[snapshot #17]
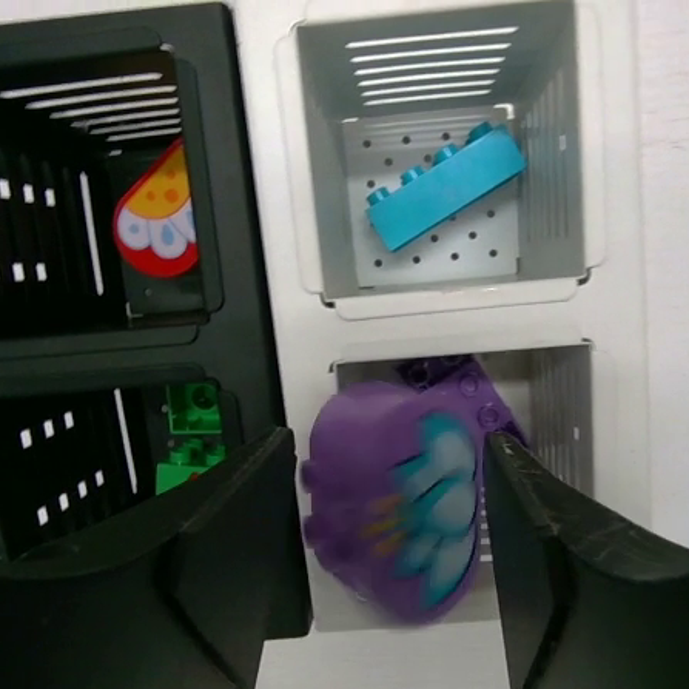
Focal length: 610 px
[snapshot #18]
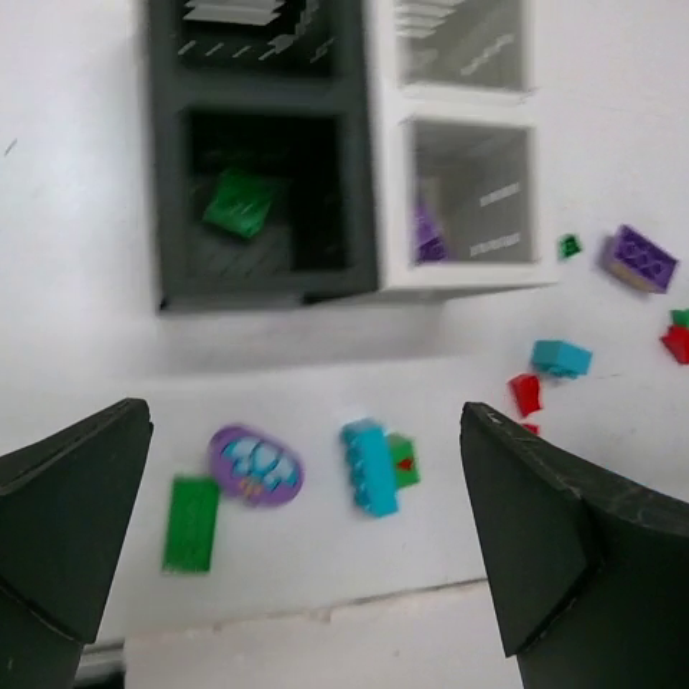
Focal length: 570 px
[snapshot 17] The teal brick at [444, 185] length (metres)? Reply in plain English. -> The estimate for the length of the teal brick at [444, 185] is 0.064 m.
